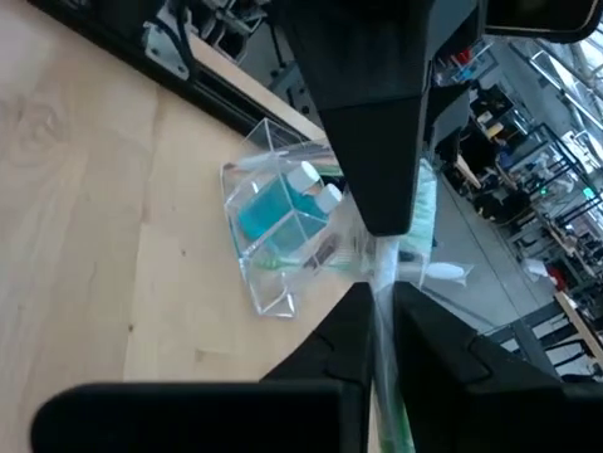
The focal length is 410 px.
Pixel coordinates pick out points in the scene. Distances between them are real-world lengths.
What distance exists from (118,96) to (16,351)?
0.266 meters

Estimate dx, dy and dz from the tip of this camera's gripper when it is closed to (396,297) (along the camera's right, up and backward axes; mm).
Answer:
(1, 2, 13)

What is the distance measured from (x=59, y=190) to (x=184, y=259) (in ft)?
0.322

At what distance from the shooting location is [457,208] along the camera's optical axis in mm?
5005

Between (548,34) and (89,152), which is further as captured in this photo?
(89,152)

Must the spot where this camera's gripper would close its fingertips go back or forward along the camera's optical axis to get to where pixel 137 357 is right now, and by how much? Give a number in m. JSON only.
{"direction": "forward", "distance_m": 0.155}

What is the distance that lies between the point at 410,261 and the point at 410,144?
3.1 centimetres

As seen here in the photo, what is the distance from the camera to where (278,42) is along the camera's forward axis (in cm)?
365.7

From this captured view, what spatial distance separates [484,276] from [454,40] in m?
4.561

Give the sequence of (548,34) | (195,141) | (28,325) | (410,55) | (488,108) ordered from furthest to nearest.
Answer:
(488,108)
(195,141)
(28,325)
(548,34)
(410,55)

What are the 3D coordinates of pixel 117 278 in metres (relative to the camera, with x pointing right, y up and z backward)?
(-0.123, -0.035, -0.287)

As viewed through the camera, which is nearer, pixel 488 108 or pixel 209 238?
pixel 209 238

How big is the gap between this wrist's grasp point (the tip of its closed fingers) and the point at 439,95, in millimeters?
89

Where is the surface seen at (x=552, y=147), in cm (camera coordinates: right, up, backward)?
(311.6, 97.8, -474.7)

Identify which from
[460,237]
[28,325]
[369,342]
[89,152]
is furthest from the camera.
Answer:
[460,237]

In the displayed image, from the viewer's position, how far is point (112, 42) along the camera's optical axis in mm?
429

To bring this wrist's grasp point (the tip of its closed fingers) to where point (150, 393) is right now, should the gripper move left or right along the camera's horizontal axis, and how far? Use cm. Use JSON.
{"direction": "left", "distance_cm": 3.5}

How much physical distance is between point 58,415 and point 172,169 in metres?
0.381

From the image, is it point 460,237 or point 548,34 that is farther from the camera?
point 460,237

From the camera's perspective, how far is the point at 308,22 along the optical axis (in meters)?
0.107

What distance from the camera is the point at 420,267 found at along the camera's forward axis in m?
0.106

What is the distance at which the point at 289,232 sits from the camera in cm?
39.4

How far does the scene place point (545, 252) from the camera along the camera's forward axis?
486.0 centimetres

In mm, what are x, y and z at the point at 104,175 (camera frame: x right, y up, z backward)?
(-153, 40, -335)

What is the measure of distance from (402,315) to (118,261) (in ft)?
0.840

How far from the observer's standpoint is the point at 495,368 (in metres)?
0.059

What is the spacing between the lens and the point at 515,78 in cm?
487.1
